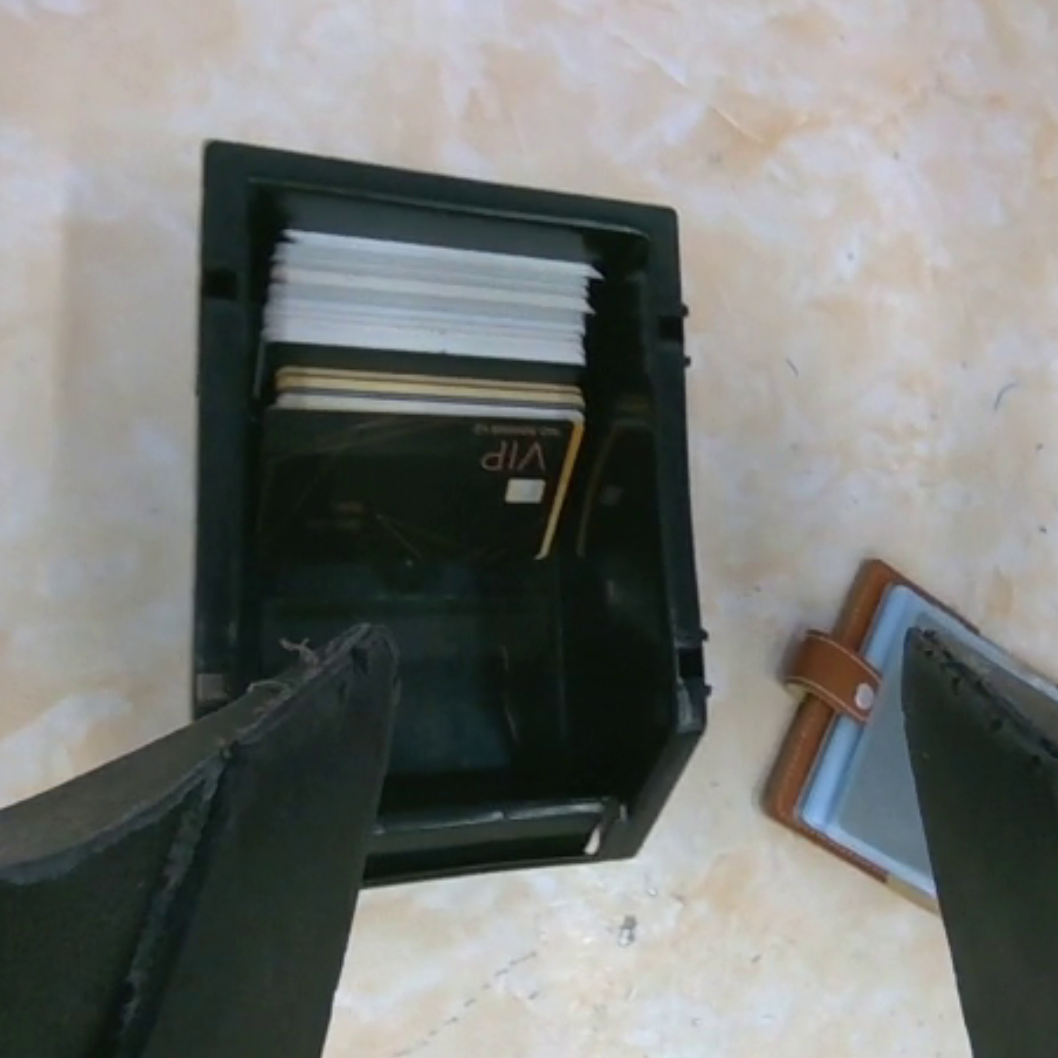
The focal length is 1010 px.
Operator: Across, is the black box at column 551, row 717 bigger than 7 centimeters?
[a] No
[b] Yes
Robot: [b]
